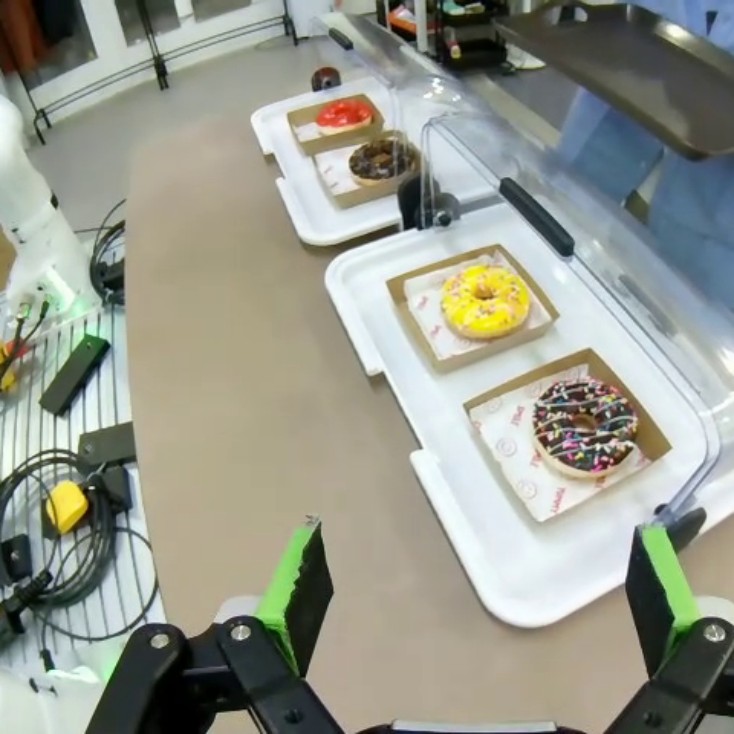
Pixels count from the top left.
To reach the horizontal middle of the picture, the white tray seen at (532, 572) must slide left.
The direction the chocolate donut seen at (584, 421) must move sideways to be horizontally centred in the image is left.
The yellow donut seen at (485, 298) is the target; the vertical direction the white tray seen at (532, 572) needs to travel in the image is up.
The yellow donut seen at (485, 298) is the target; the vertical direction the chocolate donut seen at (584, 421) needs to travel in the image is up.
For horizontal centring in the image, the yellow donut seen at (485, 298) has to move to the left.
